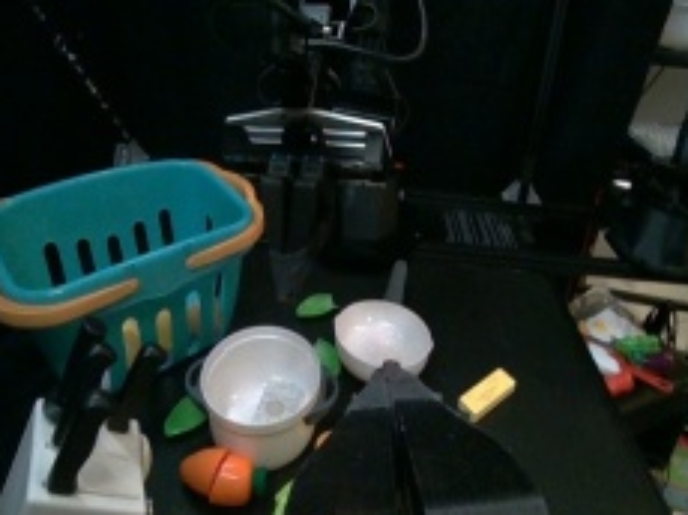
What's the grasp width for the slightly larger white dish? Reply in plain English.
Around 11.4 centimetres across.
Depth estimate for the slightly larger white dish, please. Reply in plain English.
48.1 centimetres.
